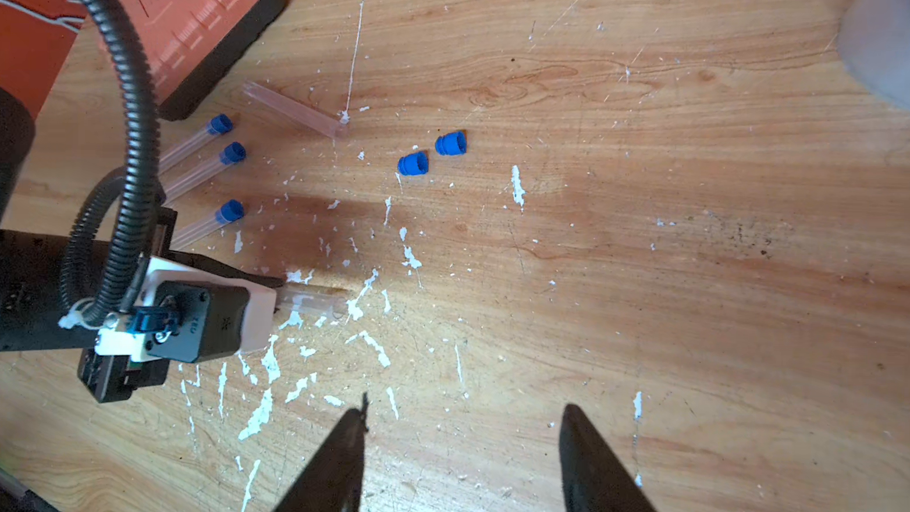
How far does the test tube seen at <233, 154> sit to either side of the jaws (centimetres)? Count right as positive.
-22.2

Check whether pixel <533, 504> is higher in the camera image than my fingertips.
no

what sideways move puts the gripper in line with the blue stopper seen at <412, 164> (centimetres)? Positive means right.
-4.1

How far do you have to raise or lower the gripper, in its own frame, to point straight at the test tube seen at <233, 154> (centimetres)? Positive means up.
-3.7

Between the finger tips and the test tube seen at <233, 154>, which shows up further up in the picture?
the test tube seen at <233, 154>

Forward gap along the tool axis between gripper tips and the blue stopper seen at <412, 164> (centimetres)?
21.3

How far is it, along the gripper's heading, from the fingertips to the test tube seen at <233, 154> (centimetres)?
28.8

